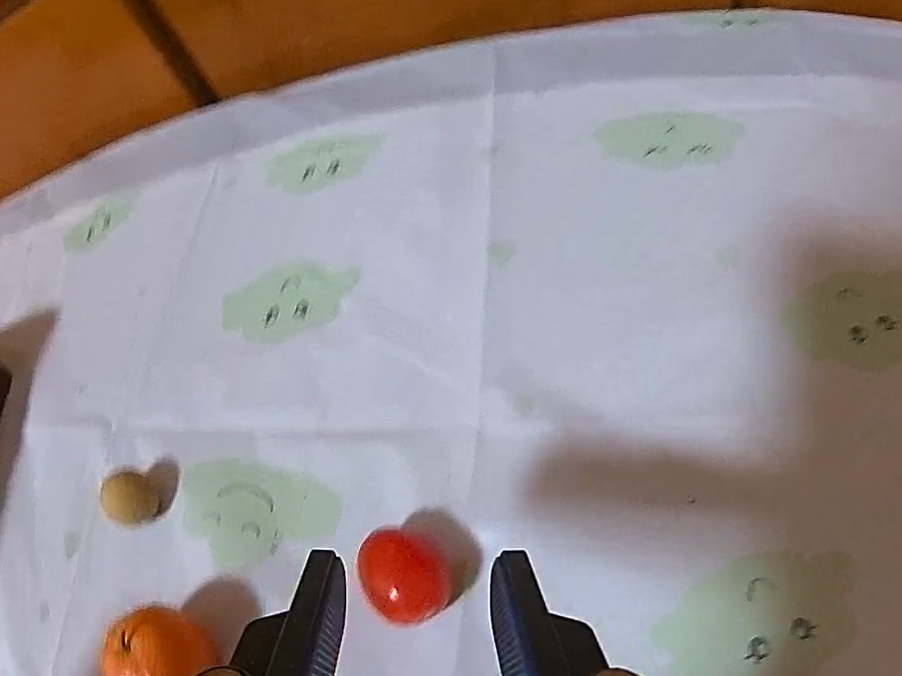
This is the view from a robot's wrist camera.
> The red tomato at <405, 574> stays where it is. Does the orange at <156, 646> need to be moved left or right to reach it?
right
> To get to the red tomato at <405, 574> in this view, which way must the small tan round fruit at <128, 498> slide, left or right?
right
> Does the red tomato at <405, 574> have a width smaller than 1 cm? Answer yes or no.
no
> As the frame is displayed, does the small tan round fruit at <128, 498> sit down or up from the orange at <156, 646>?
up
